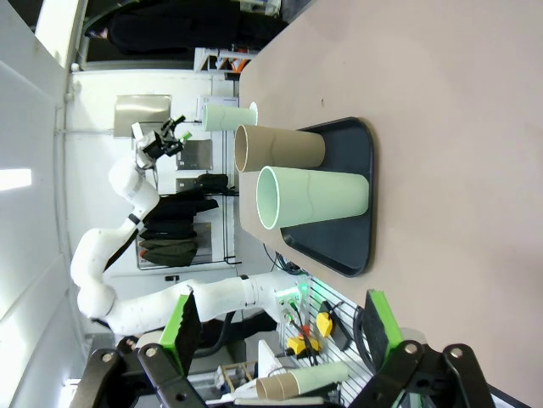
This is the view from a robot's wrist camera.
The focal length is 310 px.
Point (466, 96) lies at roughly 281 millimeters from the camera.
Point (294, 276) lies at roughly 1003 millimeters from the camera.
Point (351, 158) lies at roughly 493 millimeters from the camera.
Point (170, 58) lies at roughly 3826 millimeters from the camera.
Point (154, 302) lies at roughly 868 millimeters from the camera.
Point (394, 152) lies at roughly 401 millimeters from the camera.
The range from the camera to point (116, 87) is 3590 millimeters.
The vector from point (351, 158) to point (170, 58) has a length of 4253 millimeters.
